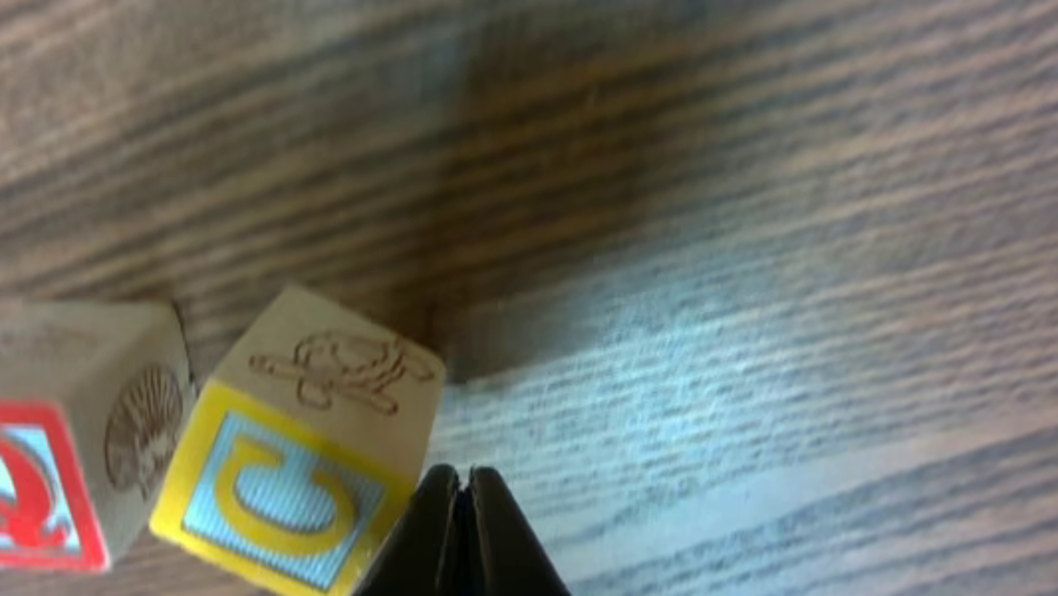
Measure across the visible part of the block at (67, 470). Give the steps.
True size ≈ 4.3 cm
Edge pixels: (0, 322), (110, 565)
Size in pixels = √((110 − 0)² + (565 − 322)²) = 267 px
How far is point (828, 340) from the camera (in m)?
0.100
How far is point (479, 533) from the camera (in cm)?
7.1
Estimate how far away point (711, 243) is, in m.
0.097
